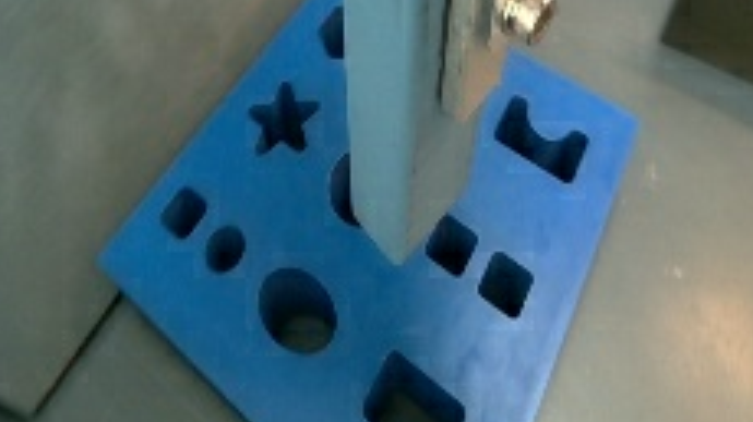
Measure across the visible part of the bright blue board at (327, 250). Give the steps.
True span ≈ 23.2 cm
Endpoints: (165, 176), (555, 354)
Span in the image = sqrt((555 - 165)^2 + (354 - 176)^2) = 429 px
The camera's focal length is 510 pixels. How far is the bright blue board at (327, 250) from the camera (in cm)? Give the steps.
Distance from the camera = focal length * true span / span in the image = 510 * 23.2 / 429 = 27.6 cm
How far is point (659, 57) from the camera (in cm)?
40.1
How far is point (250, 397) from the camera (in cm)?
24.7
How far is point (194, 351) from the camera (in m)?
0.26
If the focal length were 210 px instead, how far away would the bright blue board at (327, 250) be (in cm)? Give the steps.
Distance from the camera = focal length * true span / span in the image = 210 * 23.2 / 429 = 11.4 cm
